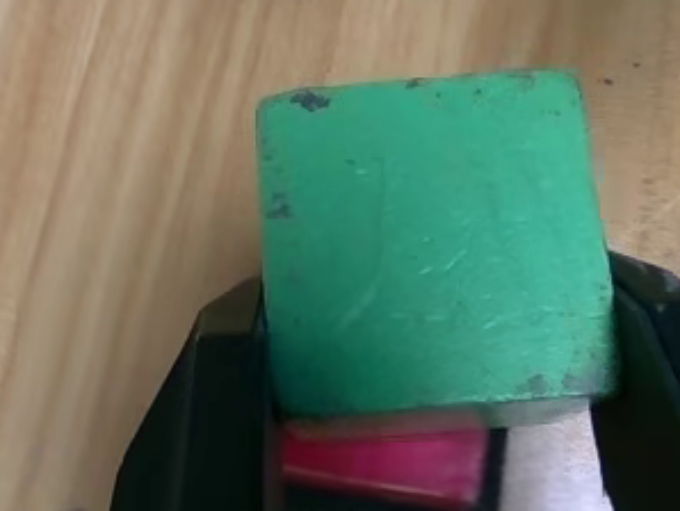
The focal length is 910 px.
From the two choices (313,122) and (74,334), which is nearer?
(313,122)

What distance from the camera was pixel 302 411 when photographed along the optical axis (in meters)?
0.106

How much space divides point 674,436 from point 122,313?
128 mm

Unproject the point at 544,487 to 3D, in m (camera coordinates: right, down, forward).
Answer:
(0.040, 0.045, 0.176)

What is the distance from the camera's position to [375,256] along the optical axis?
111mm

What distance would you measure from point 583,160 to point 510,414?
0.033m

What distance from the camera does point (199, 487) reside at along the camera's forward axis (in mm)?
86

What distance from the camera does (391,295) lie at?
0.109 m

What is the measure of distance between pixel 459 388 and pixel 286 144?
0.124 feet

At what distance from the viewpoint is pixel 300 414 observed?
10.6 centimetres

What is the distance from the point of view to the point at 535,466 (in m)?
0.177

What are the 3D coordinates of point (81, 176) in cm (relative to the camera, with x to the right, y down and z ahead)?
(-5.9, -1.8, 20.2)

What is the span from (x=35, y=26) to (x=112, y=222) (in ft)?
0.183

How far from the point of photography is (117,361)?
18.7 centimetres

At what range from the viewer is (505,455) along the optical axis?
0.178 m

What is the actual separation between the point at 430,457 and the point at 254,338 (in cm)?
5.6

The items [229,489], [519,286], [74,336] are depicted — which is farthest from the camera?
[74,336]

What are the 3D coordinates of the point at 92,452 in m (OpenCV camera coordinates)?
(-0.050, 0.040, 0.181)

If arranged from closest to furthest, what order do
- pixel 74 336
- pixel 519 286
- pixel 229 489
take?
1. pixel 229 489
2. pixel 519 286
3. pixel 74 336

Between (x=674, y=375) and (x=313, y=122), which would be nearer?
(x=674, y=375)

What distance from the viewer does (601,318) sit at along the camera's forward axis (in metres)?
0.108

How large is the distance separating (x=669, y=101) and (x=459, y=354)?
0.392 feet
